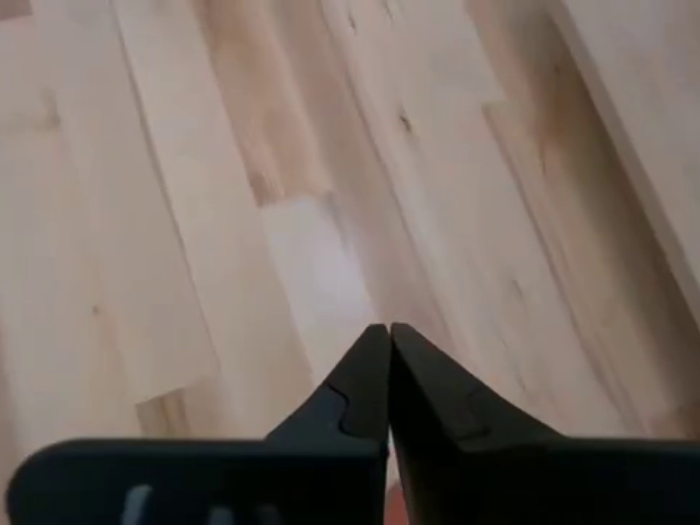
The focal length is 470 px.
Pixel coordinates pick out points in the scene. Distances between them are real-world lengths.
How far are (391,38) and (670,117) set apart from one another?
17.3 centimetres

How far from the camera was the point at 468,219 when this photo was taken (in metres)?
0.286

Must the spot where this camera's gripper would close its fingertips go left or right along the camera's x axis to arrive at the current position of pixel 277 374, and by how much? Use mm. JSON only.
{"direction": "left", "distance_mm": 46}

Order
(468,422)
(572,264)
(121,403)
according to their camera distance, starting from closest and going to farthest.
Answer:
1. (468,422)
2. (121,403)
3. (572,264)

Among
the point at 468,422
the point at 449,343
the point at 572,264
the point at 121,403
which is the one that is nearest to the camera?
the point at 468,422

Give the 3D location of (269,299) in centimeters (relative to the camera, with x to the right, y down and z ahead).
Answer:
(-4.3, 2.0, 25.5)

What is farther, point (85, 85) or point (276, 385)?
point (85, 85)

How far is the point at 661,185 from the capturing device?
0.855ft

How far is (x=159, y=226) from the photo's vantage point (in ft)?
0.844

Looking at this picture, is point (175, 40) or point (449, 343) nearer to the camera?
point (449, 343)

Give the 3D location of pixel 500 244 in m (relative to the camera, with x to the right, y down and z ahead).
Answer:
(0.089, -0.011, 0.284)

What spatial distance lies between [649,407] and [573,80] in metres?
0.215

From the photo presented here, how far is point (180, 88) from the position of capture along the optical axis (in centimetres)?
28.3

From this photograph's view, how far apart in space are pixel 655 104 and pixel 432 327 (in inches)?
7.13

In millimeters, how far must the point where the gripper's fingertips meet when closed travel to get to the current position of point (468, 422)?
46

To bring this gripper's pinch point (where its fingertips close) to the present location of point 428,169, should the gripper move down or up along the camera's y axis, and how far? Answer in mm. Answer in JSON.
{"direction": "up", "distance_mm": 76}

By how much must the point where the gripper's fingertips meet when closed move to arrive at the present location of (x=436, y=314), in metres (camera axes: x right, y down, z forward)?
(0.039, 0.010, 0.157)

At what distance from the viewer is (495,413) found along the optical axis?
0.217ft

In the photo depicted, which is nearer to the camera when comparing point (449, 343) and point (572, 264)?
point (449, 343)

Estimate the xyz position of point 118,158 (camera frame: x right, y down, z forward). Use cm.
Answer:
(-13.0, -5.8, 26.5)

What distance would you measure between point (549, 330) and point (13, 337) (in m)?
0.283

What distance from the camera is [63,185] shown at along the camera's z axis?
25.6 centimetres

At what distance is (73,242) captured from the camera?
0.813 feet

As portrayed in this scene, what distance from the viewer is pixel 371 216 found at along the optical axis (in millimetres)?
277

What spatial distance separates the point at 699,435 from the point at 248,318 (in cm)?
26.0

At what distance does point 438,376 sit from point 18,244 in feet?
0.826

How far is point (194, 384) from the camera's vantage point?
0.237 meters
